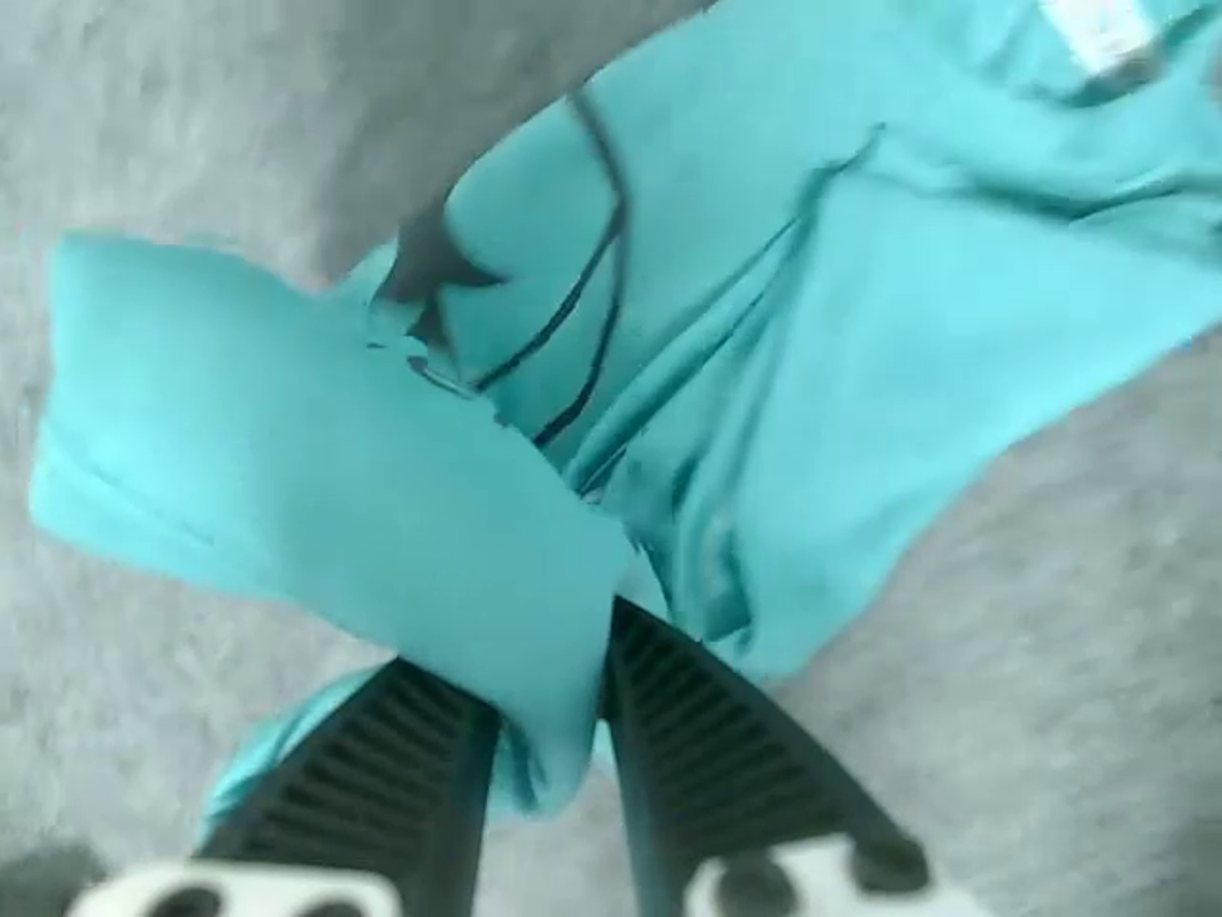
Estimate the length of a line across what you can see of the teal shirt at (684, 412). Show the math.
Actual span ~ 13.0 cm
Edge pixels: (567, 94), (781, 675)
Apparent span = sqrt((781 - 567)**2 + (675 - 94)**2) = 619 px
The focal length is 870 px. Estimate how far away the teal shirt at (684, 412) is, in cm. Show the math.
Depth = focal length * actual span / apparent span = 870 * 13.0 / 619 = 18.3 cm
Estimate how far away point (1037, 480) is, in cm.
19.7
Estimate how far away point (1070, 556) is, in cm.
20.6
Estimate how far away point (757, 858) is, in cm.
7.8
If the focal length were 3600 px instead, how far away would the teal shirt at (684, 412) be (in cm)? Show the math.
Depth = focal length * actual span / apparent span = 3600 * 13.0 / 619 = 75.6 cm
